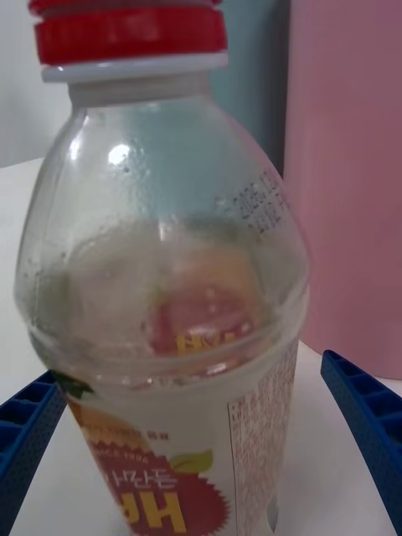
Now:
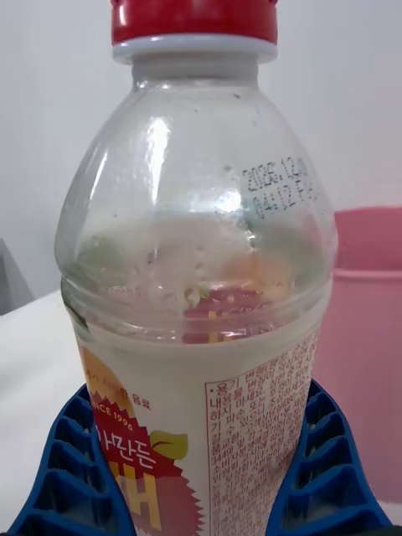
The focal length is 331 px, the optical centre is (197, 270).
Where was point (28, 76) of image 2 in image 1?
out of view
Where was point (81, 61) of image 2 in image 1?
out of view
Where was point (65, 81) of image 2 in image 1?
out of view
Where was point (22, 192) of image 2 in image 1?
out of view
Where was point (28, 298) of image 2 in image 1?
out of view
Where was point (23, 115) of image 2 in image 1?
out of view
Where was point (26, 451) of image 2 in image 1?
out of view
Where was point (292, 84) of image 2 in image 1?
out of view
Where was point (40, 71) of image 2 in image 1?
out of view
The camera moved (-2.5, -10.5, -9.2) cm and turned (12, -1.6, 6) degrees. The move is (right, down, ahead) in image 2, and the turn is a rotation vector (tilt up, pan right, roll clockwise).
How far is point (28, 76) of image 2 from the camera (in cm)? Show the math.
Match in image 1: out of view, so can't triangulate
Depth by eye ≈ 69.5 cm
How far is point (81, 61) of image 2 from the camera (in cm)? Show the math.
Match in image 1: out of view, so can't triangulate
Depth by eye ≈ 56.4 cm
